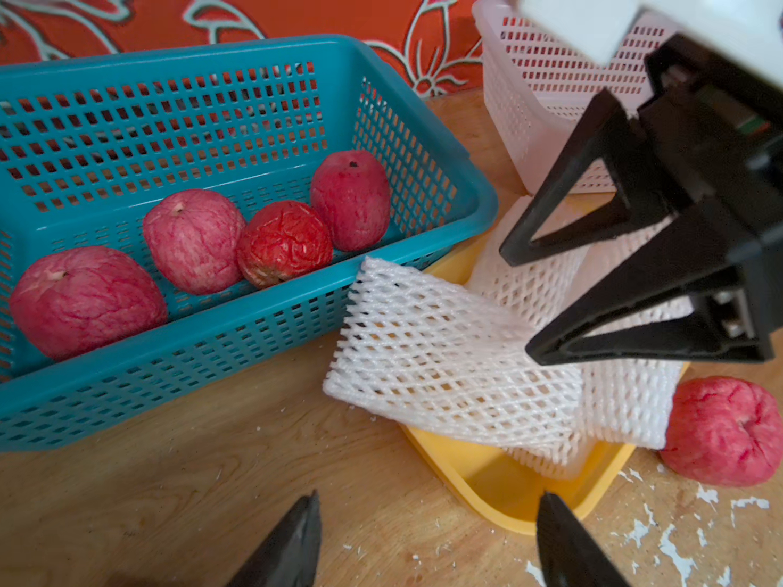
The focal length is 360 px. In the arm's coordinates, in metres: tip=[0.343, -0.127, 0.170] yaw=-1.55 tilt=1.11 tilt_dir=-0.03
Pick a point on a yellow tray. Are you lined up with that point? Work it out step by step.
Yellow tray: pixel (492, 482)
Spot straight below the gripper: (403, 556)
Gap right in the picture ≈ 0.059 m
Gap up in the picture ≈ 0.039 m
Picture right, in the arm's axes = (cos(yaw), sin(yaw)) = (cos(-1.55), sin(-1.55)) = (0.021, -1.000)
Picture up, in the arm's axes = (-sin(yaw), cos(yaw)) = (1.000, 0.021)
Move = gap right × picture right + gap up × picture up = 0.059 × (0.021, -1.000) + 0.039 × (1.000, 0.021) = (0.040, -0.058) m
Target = tip + move = (0.343, -0.127) + (0.040, -0.058) = (0.383, -0.185) m
Length of the move = √(0.040² + (-0.058)²) = 0.070 m
Lined up (within 0.02 m)? 0.070 ≥ 0.02, so no
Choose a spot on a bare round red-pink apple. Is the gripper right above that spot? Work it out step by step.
Bare round red-pink apple: pixel (84, 300)
Spot straight below the gripper: (403, 556)
Gap right in the picture ≈ -0.193 m
Gap up in the picture ≈ 0.111 m
Picture right, in the arm's axes = (cos(yaw), sin(yaw)) = (cos(-1.55), sin(-1.55)) = (0.021, -1.000)
Picture up, in the arm's axes = (-sin(yaw), cos(yaw)) = (1.000, 0.021)
Move = gap right × picture right + gap up × picture up = -0.193 × (0.021, -1.000) + 0.111 × (1.000, 0.021) = (0.107, 0.195) m
Target = tip + move = (0.343, -0.127) + (0.107, 0.195) = (0.450, 0.068) m
Length of the move = √(0.107² + 0.195²) = 0.222 m
Lined up (within 0.02 m)? 0.222 ≥ 0.02, so no
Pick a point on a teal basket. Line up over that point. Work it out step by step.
Teal basket: pixel (52, 149)
Spot straight below the gripper: (403, 556)
Gap right in the picture ≈ -0.286 m
Gap up in the picture ≈ 0.241 m
Picture right, in the arm's axes = (cos(yaw), sin(yaw)) = (cos(-1.55), sin(-1.55)) = (0.021, -1.000)
Picture up, in the arm's axes = (-sin(yaw), cos(yaw)) = (1.000, 0.021)
Move = gap right × picture right + gap up × picture up = -0.286 × (0.021, -1.000) + 0.241 × (1.000, 0.021) = (0.235, 0.291) m
Target = tip + move = (0.343, -0.127) + (0.235, 0.291) = (0.578, 0.164) m
Length of the move = √(0.235² + 0.291²) = 0.374 m
Lined up before the move (within 0.02 m)? 0.374 ≥ 0.02, so no
